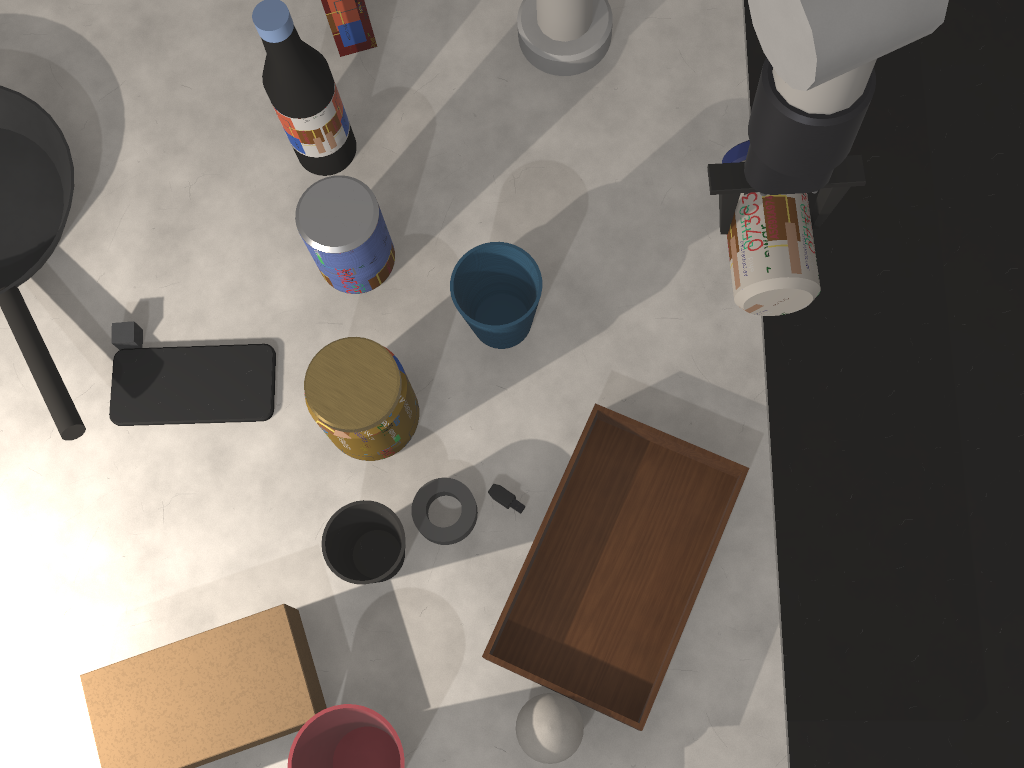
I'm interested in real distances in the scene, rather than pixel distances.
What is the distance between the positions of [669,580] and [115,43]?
77.6cm

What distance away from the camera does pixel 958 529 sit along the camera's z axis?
1.740 meters

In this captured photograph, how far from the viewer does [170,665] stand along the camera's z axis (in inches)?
39.28

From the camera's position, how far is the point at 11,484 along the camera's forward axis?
3.630ft

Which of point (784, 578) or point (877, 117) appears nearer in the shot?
point (784, 578)

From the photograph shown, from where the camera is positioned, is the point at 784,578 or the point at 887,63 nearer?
the point at 784,578

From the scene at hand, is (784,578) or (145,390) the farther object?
(784,578)

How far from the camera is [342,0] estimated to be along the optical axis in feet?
3.701

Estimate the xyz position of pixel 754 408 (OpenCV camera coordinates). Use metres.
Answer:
(0.221, 0.022, 1.093)

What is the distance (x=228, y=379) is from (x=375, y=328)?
5.68 inches

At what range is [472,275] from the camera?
1078mm

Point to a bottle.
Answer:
(303,93)

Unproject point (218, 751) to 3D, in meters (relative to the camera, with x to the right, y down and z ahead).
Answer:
(-0.239, 0.299, 0.977)

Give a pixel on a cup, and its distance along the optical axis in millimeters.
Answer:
[364, 543], 1072 millimeters

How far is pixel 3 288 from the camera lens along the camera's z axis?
111.4 centimetres

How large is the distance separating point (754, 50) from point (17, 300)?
1.303m

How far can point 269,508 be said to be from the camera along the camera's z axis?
108.9 centimetres

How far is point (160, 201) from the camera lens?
1179mm

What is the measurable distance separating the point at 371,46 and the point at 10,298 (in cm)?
42.7
